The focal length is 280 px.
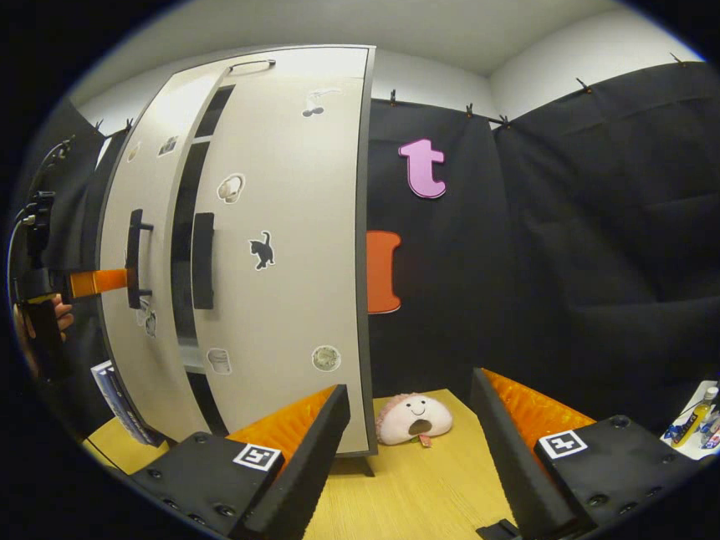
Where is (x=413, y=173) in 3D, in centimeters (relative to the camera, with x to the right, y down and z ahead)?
(20.3, -43.6, 98.4)

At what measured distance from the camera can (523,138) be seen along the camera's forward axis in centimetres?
90.7

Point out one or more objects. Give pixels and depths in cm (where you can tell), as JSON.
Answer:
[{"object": "small black cat", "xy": [263, 249], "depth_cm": 38.4}, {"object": "wood table", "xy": [414, 497]}, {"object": "cabinet", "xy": [230, 67]}, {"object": "pink plush toy", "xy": [414, 419], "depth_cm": 69.9}]

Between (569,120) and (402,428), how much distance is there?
4.597 ft

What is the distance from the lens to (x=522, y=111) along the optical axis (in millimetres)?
1118

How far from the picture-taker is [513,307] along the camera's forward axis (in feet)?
3.340

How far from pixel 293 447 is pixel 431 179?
108.1 centimetres

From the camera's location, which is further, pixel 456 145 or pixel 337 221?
pixel 456 145

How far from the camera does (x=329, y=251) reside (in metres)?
0.402

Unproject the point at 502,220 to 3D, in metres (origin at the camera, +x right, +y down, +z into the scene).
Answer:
(0.608, -0.247, 1.015)

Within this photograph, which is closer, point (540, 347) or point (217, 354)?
point (217, 354)

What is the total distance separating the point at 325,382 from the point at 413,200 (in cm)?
82.7

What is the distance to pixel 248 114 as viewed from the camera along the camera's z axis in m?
0.381

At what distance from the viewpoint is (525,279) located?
3.165ft

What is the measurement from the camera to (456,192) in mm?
1007

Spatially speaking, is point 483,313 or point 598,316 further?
point 483,313

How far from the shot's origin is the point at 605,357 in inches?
23.80

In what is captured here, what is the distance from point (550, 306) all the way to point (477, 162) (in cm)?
77.5
